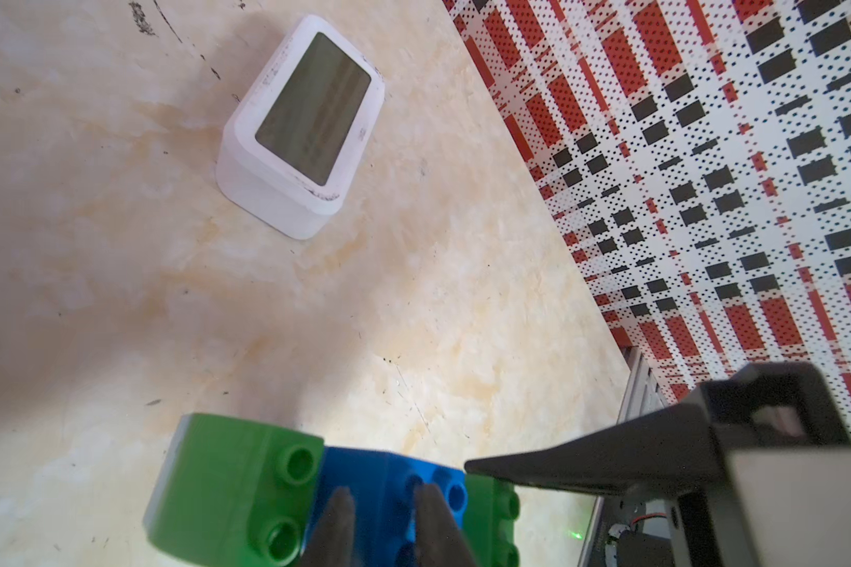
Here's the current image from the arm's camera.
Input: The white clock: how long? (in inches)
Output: about 5.5in
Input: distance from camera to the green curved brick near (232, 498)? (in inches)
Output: about 3.3in
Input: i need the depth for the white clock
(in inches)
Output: about 8.4in
